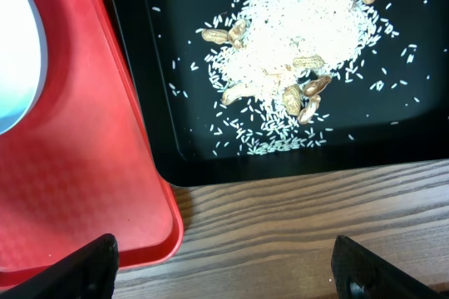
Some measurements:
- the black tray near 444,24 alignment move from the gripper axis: 17 cm to the right, 7 cm up
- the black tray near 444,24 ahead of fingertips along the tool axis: 16 cm
